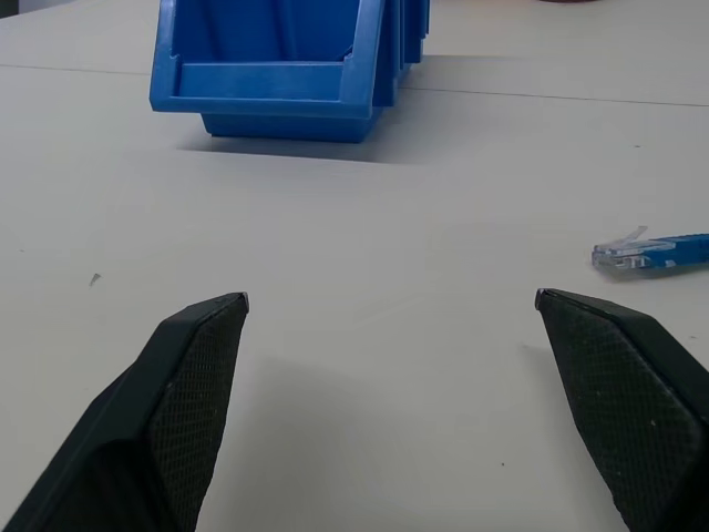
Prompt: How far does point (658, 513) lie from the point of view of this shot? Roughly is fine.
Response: 6 centimetres

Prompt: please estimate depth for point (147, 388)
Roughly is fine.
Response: 6 centimetres

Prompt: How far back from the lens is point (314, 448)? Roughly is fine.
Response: 10 centimetres

